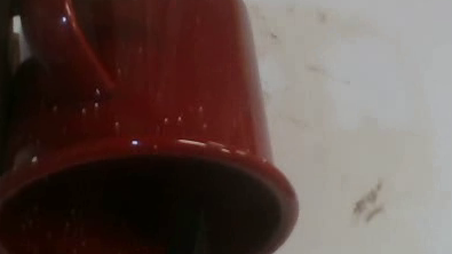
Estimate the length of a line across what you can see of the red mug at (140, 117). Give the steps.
Actual span ≈ 8.1 cm
Edges: (15, 97), (268, 139)
Span in the image = √((268 − 15)² + (139 − 97)²) = 256 px
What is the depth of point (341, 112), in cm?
37.8
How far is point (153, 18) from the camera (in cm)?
22.2
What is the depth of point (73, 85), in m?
0.197
